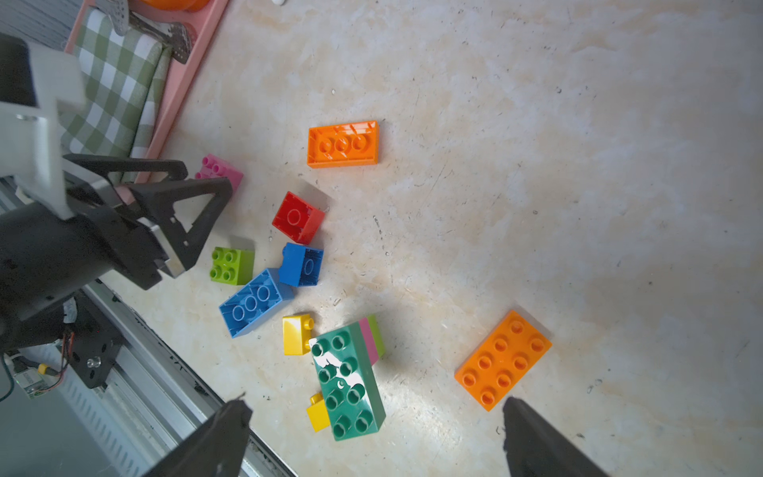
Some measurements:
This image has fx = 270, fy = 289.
If the arm must stay on the far side of the yellow square brick at x=298, y=323 from the studs-up orange long brick at x=515, y=345, which side of the yellow square brick at x=298, y=323 should it be on, right or left?
(a) left
(b) right
(a)

Counting sideways only, which of the studs-up orange long brick at x=515, y=345 or the green long brick at x=337, y=348 sits farther from the left side of the frame?
(a) the green long brick
(b) the studs-up orange long brick
(b)

To extend this photo's scene beyond the blue square brick at x=300, y=267, continuing away from the gripper, should I add canvas on the right or left edge?
(a) right
(b) left
(b)

